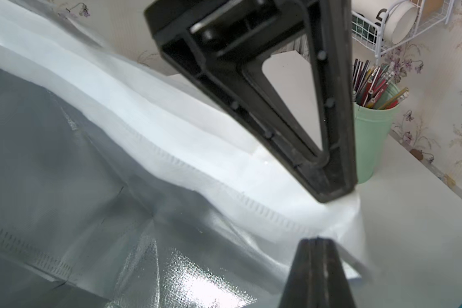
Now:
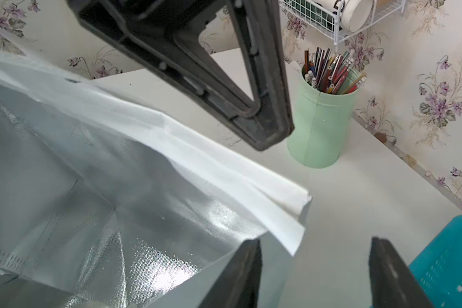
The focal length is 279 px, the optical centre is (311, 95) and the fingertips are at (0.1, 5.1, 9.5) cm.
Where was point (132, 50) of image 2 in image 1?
[206, 86]
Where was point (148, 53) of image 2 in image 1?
[222, 91]
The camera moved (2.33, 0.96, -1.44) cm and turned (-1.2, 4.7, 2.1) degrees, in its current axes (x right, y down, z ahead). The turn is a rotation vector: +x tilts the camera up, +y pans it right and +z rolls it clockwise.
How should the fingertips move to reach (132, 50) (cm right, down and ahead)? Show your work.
Match in image 1: (206, 86)
Lens distortion: small
With the camera's turn undone = (206, 86) rotated by (1.2, -4.7, -2.1) degrees = (179, 84)
Parallax in x = 179 - 132 = 47 px
Pixels from centre = 179 - 311 = -132 px
Depth = (focal length * move right - pixels from centre * move ahead) / parallax = (279 * 2.33 - (-132) * (-1.44)) / 47 = (650.07 - 190.08) / 47 = 459.99 / 47 = 9.8 cm
Right of the camera = (x - centre x) * depth / focal length = (132 - 311) * 9.8 / 279 = -6.3 cm
Down from the camera = (y - centre y) * depth / focal length = (50 - 95) * 9.8 / 279 = -1.6 cm
From the fingertips = (right, down, depth) - fingertips = (-6.3, -1.6, 9.8) - (0.1, 5.1, 9.5) = (-6.4, -6.7, 0.3) cm
Between the fingers? no
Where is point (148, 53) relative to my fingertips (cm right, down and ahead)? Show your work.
Match in image 1: (222, 91)
Lens distortion: small
With the camera's turn undone = (222, 91) rotated by (1.2, -4.7, -2.1) degrees = (196, 89)
Parallax in x = 196 - 148 = 48 px
Pixels from centre = 196 - 311 = -115 px
Depth = (focal length * move right - pixels from centre * move ahead) / parallax = (279 * 2.33 - (-115) * (-1.44)) / 48 = (650.07 - 165.6) / 48 = 484.47 / 48 = 10.1 cm
Right of the camera = (x - centre x) * depth / focal length = (148 - 311) * 10.1 / 279 = -5.9 cm
Down from the camera = (y - centre y) * depth / focal length = (53 - 95) * 10.1 / 279 = -1.5 cm
From the fingertips = (right, down, depth) - fingertips = (-5.9, -1.5, 10.1) - (0.1, 5.1, 9.5) = (-6.0, -6.6, 0.6) cm
Between the fingers? no
